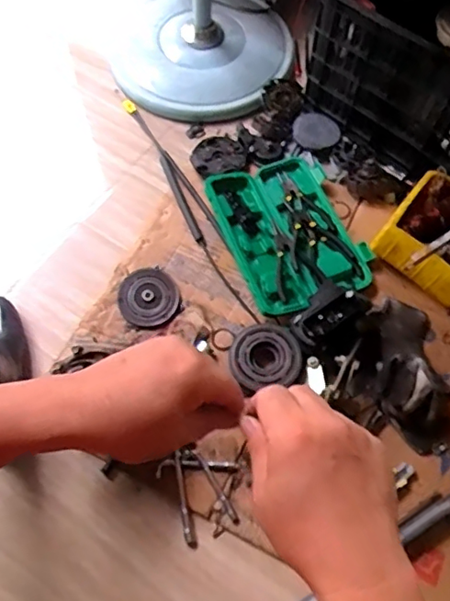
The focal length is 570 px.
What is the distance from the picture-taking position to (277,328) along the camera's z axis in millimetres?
923

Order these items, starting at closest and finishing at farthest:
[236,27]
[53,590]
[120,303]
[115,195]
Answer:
[53,590] → [120,303] → [115,195] → [236,27]

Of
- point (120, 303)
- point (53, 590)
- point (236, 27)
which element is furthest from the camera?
point (236, 27)

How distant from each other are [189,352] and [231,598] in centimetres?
57.0

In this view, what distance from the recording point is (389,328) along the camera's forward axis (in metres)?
0.933

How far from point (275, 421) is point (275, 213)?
722 millimetres

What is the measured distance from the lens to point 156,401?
359 millimetres

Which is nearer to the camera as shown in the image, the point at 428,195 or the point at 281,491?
the point at 281,491

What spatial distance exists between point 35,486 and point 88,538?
106 millimetres

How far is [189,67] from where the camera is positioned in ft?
3.895

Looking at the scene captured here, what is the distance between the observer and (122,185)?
1086 millimetres

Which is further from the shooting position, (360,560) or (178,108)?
(178,108)

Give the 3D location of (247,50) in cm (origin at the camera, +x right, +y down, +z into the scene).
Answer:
(5.0, -55.4, 123.4)

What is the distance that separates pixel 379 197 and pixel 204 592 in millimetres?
708

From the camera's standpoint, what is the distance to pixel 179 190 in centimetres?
107.9

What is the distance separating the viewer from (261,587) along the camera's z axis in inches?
31.91

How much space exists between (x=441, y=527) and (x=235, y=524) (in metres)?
0.287

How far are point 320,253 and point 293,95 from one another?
38.8 centimetres

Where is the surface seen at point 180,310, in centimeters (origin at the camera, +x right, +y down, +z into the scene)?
(-7.5, 1.5, 96.7)

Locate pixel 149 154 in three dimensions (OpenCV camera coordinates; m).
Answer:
(-0.151, -0.290, 1.118)

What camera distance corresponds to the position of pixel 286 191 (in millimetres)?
1055

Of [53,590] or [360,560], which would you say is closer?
[360,560]

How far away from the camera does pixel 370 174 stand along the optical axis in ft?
3.435
